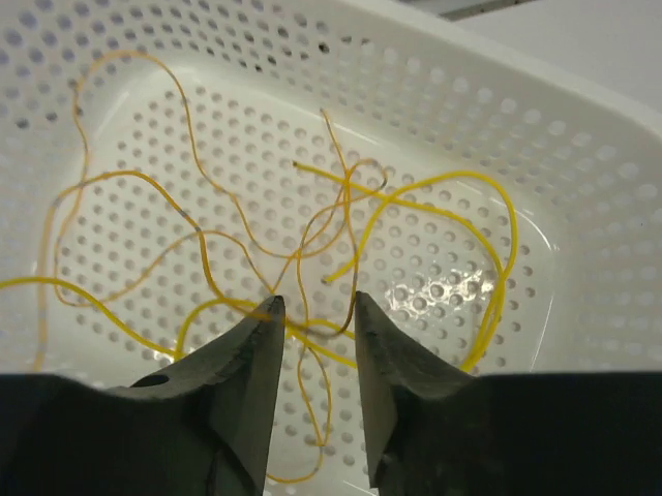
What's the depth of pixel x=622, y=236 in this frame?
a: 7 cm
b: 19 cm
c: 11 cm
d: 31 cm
b
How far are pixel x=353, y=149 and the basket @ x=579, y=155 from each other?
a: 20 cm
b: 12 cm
b
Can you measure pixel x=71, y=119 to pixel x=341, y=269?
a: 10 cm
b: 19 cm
b
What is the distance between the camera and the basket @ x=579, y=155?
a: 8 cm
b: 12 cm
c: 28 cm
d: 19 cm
d
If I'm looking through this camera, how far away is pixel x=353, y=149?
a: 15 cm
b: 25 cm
b
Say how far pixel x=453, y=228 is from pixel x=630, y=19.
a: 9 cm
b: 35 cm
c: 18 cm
c
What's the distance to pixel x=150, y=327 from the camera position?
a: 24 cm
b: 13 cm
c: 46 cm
a
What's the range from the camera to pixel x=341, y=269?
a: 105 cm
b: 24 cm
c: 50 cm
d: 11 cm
b
